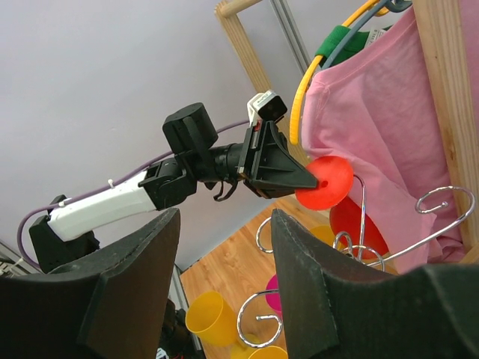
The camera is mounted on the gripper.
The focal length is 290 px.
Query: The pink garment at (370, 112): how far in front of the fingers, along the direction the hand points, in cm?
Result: 22 cm
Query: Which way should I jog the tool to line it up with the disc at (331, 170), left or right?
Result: right
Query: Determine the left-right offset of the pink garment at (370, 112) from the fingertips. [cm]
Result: 18 cm to the right
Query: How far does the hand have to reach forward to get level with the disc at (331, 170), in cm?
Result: 16 cm
